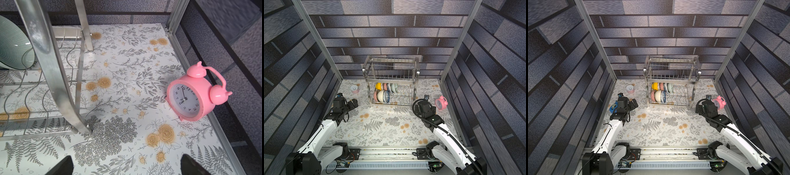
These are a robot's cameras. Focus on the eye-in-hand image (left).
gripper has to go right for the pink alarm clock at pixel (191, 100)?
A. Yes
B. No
A
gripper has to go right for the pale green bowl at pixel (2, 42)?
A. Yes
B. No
B
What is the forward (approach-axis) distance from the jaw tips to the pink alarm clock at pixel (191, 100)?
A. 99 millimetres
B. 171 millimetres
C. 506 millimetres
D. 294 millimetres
B
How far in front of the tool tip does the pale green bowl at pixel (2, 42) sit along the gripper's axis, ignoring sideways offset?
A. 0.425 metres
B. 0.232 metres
B
